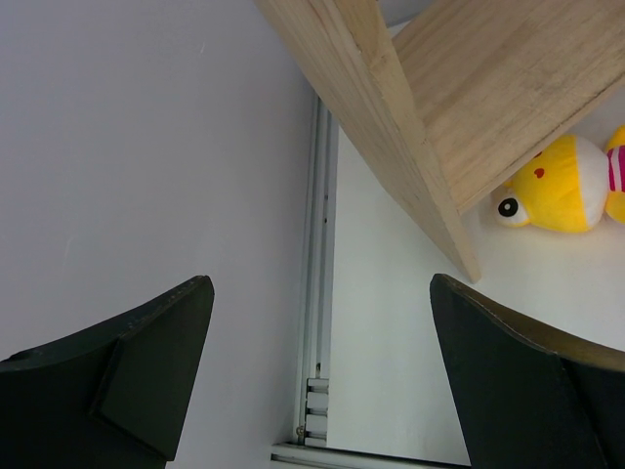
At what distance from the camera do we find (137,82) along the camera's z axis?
0.401m

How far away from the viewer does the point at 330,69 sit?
0.780ft

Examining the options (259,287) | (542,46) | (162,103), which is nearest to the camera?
(542,46)

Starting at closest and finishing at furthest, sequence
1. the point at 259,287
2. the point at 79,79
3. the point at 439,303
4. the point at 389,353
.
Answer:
the point at 439,303 < the point at 79,79 < the point at 389,353 < the point at 259,287

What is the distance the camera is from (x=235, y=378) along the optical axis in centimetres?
48.6

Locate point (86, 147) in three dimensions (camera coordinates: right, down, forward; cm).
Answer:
(-21.1, -8.0, 34.5)

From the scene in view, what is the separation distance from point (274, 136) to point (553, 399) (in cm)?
60.3

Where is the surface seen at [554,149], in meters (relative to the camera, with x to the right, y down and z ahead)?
(0.261, -0.095, 0.417)

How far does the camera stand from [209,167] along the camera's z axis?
0.486 metres

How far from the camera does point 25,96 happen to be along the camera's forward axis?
30.4 centimetres

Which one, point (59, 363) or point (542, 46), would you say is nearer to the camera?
point (59, 363)

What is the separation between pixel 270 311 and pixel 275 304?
0.016 meters

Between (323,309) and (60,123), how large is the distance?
1.342 feet

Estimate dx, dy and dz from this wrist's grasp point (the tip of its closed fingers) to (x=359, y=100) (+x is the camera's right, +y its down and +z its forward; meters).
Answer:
(0.025, -0.100, 0.080)

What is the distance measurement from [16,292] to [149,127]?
0.682 feet

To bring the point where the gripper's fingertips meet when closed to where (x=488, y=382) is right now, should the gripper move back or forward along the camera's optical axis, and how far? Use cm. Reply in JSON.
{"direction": "back", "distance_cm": 5.2}

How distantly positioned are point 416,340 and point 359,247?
0.521 ft

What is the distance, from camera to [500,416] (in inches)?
3.59

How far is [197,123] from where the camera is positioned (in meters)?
0.476

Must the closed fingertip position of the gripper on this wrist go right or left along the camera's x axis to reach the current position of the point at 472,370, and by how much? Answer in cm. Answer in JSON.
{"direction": "right", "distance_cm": 4.3}

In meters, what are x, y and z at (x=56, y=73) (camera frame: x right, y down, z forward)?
(-0.227, -0.140, 0.327)

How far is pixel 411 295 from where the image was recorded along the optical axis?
51.6cm

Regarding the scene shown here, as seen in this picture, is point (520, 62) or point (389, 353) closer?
point (520, 62)

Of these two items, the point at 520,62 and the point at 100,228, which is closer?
the point at 520,62

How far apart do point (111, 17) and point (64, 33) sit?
62 millimetres

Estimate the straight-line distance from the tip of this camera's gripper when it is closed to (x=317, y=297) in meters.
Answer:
0.465

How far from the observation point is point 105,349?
0.079m
